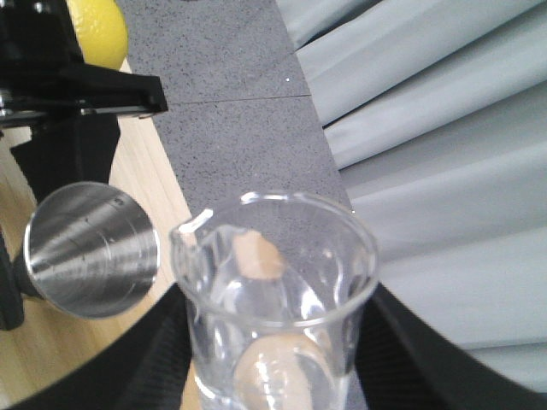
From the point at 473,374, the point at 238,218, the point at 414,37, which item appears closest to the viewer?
the point at 473,374

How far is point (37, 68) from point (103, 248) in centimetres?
6.6

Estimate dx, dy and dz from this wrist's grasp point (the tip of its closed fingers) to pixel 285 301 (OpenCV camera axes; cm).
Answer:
(0.2, 0.2, 1.9)

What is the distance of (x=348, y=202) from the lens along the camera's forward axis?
24.32 inches

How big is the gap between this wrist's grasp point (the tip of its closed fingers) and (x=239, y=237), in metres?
0.023

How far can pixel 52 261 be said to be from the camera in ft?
0.451

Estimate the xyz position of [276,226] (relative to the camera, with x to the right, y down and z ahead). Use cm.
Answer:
(0.0, 0.9, 12.1)

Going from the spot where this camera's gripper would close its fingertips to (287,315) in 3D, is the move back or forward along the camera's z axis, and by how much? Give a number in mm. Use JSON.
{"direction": "forward", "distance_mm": 22}

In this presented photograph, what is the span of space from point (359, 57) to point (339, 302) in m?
0.492

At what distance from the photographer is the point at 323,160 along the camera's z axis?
0.595 meters

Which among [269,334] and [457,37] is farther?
[457,37]

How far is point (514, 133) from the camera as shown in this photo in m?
0.505

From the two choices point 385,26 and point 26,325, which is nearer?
point 26,325

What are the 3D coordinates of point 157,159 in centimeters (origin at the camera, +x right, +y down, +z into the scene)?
(-10.0, -3.1, 35.1)

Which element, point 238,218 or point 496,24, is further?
point 496,24

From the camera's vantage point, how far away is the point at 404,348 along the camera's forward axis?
80 mm

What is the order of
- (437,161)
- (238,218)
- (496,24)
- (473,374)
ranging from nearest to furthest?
(473,374)
(238,218)
(496,24)
(437,161)

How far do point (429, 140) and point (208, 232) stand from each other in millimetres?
519

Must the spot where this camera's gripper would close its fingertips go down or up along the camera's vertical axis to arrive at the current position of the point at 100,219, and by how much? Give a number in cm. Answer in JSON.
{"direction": "up", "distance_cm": 2.4}

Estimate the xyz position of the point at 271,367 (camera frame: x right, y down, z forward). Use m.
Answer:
(-0.001, 0.040, 0.099)

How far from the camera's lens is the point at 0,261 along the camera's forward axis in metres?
0.139

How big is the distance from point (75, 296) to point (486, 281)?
21.40 inches

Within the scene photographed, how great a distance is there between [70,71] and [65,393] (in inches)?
5.14

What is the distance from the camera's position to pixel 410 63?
53.4 cm

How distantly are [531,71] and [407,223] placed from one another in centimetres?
23.4

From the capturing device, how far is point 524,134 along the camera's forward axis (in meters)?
0.496

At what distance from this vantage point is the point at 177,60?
42.8 centimetres
